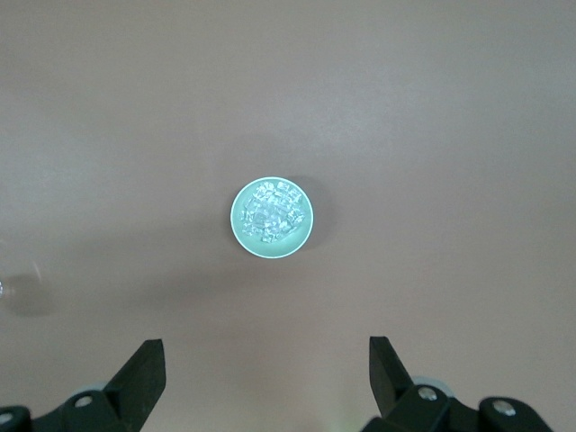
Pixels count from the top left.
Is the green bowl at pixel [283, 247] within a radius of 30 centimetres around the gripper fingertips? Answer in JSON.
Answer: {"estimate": false}
